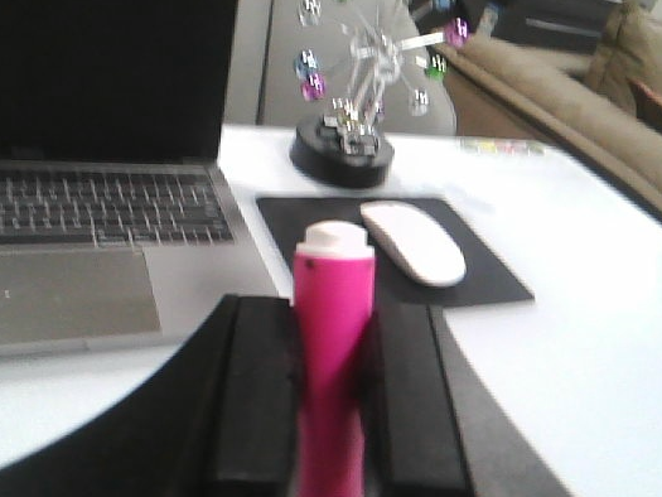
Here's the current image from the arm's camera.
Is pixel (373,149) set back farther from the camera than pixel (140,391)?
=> Yes.
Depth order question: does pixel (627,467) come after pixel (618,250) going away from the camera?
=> No.
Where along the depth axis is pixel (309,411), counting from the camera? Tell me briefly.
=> The depth is 11.2 centimeters.
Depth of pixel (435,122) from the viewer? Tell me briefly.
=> It's 82.4 centimeters away.
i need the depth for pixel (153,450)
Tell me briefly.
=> 7.4 centimeters, roughly.
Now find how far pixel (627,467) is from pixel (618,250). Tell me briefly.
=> Best guess: 30.6 centimeters.
